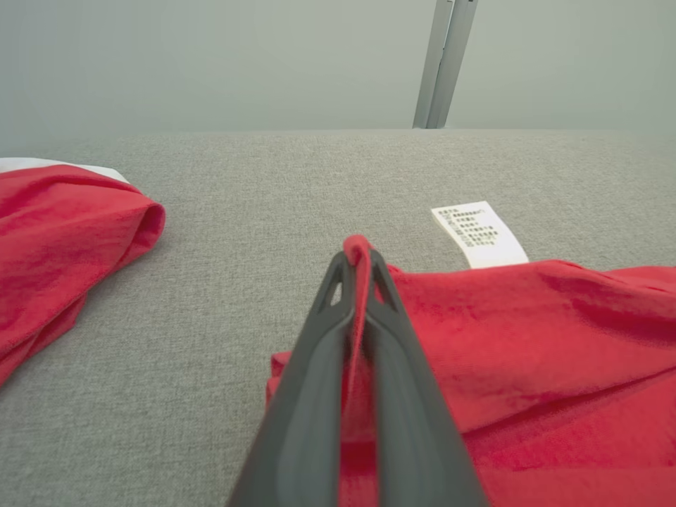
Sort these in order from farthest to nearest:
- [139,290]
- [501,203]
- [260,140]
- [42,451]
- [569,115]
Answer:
[569,115] > [260,140] > [501,203] > [139,290] > [42,451]

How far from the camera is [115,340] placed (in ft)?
0.559

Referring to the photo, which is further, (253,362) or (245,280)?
(245,280)

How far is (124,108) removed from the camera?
586 mm

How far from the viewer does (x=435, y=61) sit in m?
0.626

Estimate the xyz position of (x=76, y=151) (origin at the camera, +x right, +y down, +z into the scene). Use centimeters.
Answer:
(-25.1, -9.8, 32.2)

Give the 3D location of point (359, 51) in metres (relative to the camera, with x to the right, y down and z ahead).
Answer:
(0.038, -0.356, 0.591)

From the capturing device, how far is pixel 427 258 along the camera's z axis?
0.220 meters

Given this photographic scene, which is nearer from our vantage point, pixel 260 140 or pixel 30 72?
pixel 260 140

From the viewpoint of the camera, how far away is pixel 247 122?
0.642 m

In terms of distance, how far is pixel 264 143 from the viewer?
1.107ft

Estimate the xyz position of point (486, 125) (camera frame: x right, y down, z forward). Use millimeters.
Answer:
(323, -279, 734)

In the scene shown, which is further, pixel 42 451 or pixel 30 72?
pixel 30 72

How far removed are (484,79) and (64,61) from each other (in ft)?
2.435

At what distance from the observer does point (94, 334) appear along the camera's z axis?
172mm

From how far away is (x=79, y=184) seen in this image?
0.202 metres

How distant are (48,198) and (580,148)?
47.3cm

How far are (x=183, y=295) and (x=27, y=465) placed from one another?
93mm

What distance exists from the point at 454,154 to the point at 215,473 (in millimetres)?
316

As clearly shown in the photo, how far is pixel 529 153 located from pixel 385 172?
0.170 metres

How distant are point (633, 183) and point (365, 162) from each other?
25.5 centimetres

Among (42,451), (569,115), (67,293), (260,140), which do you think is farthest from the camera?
(569,115)

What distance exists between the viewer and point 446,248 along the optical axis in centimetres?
22.8
